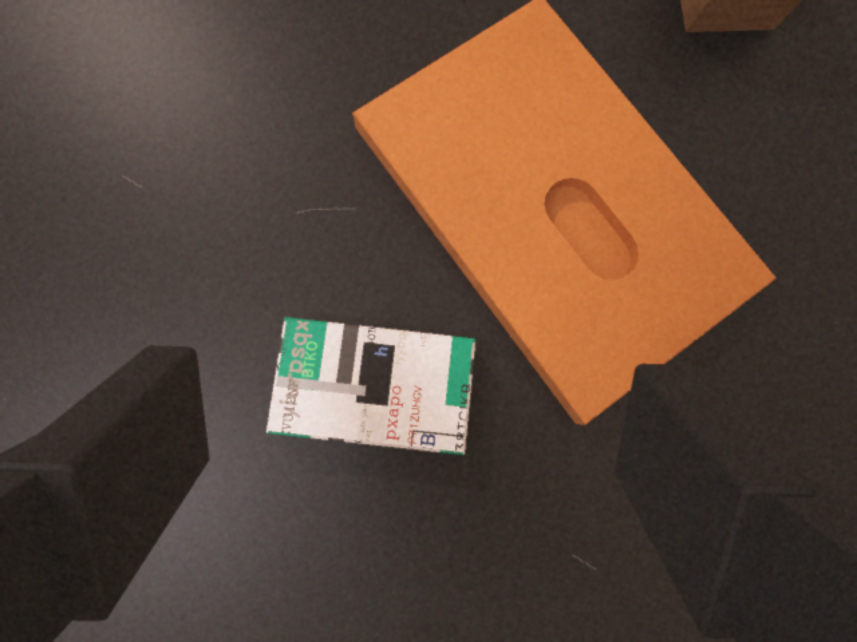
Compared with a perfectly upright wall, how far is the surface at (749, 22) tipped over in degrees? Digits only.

0

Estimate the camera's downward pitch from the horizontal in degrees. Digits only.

80

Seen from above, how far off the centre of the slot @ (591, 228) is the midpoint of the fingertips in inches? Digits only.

3

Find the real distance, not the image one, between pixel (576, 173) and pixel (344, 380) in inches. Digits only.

4

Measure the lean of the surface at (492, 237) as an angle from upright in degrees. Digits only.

90

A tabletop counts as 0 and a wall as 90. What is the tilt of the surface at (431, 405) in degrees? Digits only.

0

